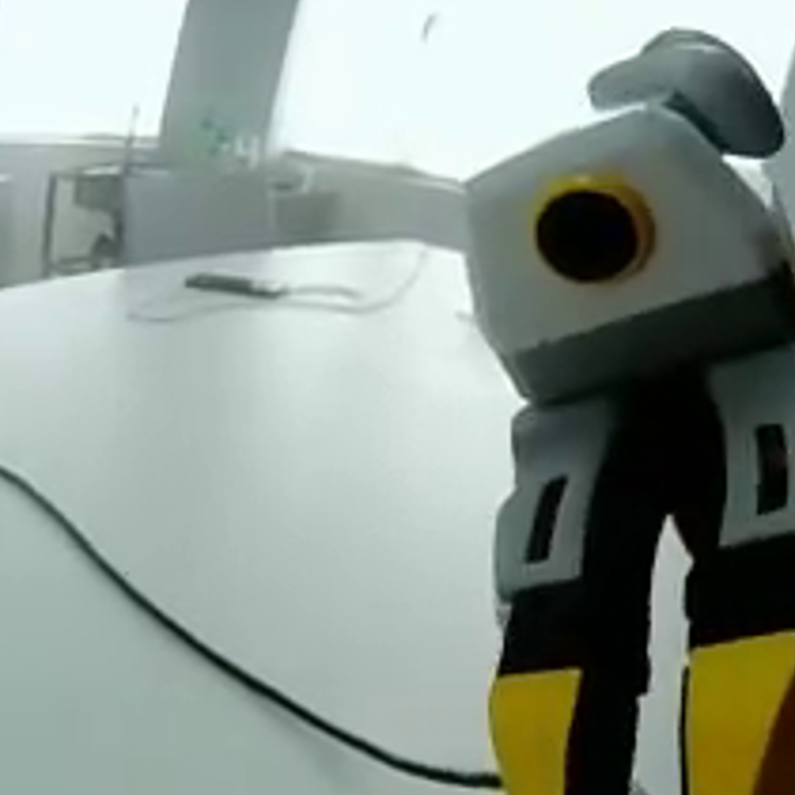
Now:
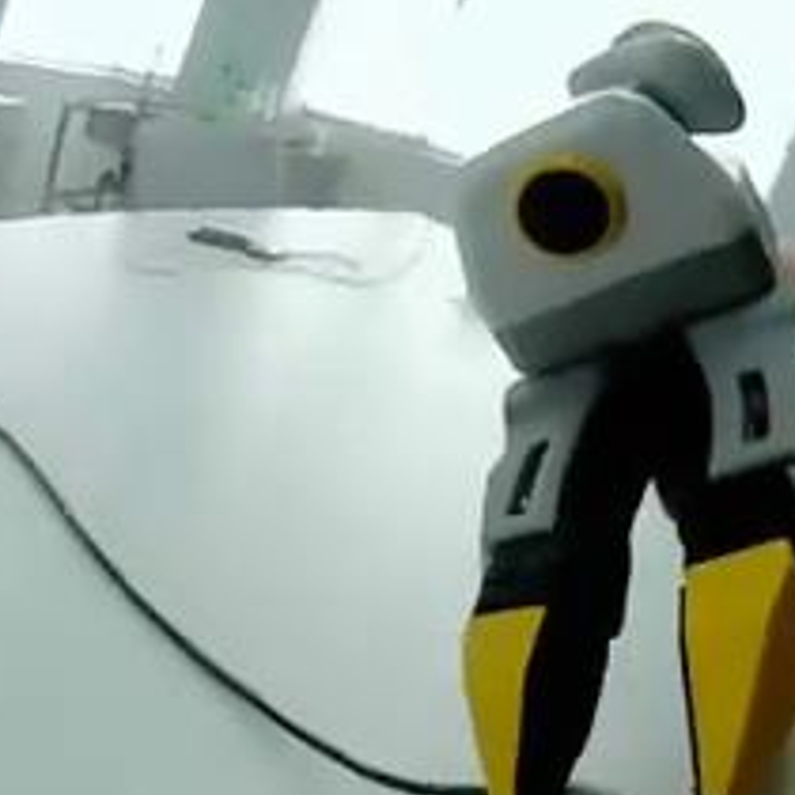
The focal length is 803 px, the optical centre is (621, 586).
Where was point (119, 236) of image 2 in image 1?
[118, 291]
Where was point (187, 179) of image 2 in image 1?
[180, 232]
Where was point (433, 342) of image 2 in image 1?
[439, 355]
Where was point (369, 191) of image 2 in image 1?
[361, 222]
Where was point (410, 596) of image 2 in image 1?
[433, 593]
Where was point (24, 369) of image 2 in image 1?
[35, 421]
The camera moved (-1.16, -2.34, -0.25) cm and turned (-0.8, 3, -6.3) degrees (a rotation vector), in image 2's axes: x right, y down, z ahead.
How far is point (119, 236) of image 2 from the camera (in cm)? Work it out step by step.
In image 1: (118, 291)
Lens distortion: too large to triangulate
Estimated depth ≈ 95.9 cm
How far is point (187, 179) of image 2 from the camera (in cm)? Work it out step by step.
In image 1: (180, 232)
Lens distortion: too large to triangulate
Estimated depth ≈ 131.2 cm
